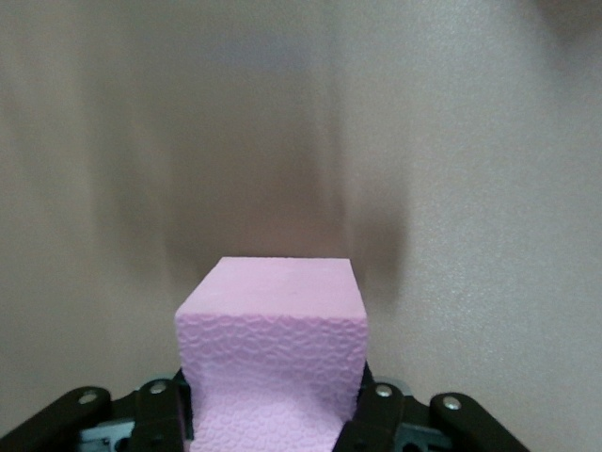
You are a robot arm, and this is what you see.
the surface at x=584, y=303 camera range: 5.9 in
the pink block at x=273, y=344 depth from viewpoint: 4.4 in
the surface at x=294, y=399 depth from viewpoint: 4.7 in
